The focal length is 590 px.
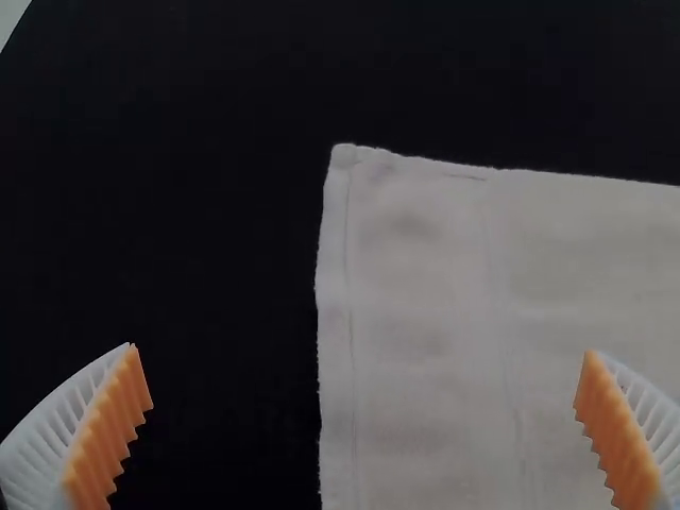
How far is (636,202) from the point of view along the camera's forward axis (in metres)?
0.335

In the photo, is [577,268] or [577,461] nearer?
[577,461]

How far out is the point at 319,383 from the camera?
0.239 metres

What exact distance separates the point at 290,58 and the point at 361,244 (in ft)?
0.520

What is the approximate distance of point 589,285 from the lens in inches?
11.41

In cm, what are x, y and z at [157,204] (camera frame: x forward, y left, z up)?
(28.1, 10.6, 3.1)

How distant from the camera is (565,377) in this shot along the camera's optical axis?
0.835ft

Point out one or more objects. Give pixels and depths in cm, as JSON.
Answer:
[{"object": "towel", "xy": [425, 320], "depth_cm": 26.4}]

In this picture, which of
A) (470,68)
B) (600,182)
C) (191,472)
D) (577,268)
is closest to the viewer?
(191,472)

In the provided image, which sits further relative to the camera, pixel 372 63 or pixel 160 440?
pixel 372 63

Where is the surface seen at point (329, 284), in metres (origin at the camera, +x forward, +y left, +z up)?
(0.269, 0.017, -0.008)

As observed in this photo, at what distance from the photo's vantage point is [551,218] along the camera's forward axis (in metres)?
0.314

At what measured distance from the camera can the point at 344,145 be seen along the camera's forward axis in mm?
324

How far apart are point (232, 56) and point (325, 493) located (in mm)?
281

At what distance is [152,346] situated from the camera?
9.31 inches

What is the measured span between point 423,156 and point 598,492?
0.674 ft

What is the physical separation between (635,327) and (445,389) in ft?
0.375

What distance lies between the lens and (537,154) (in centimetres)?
34.6
